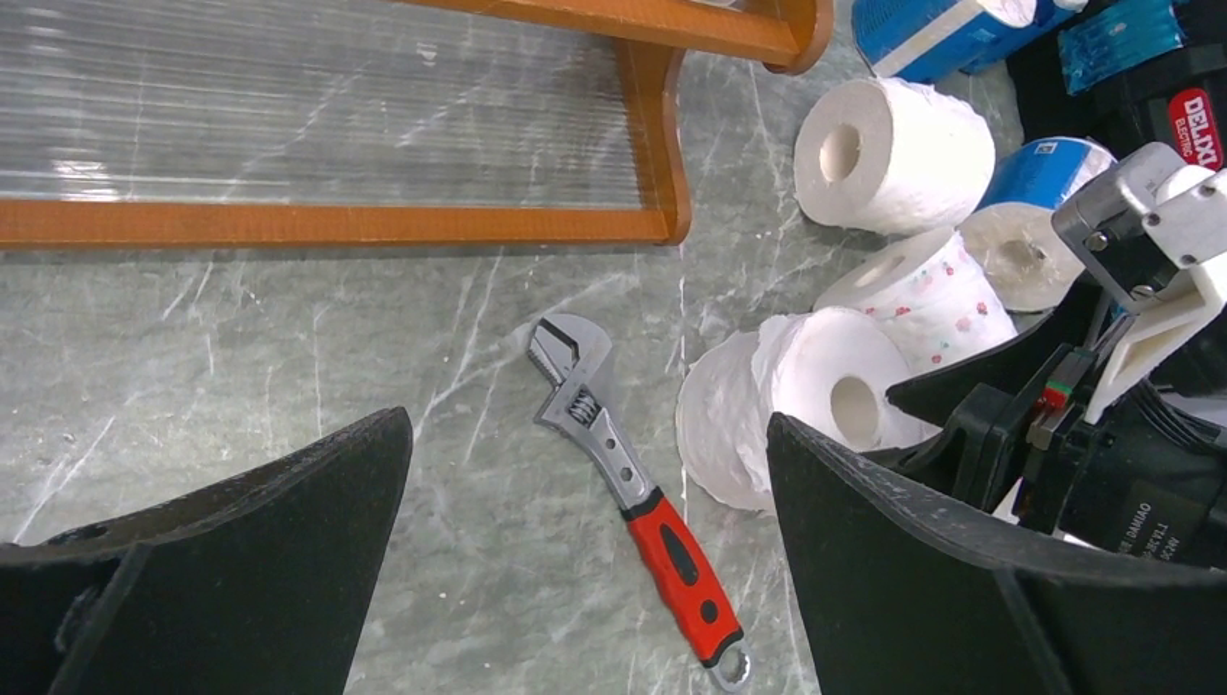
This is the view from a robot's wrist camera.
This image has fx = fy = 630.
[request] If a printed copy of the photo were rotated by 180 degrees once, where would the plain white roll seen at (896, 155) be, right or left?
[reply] left
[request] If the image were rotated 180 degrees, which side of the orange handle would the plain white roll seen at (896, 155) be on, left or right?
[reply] left
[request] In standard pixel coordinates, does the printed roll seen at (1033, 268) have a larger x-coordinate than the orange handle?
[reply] yes
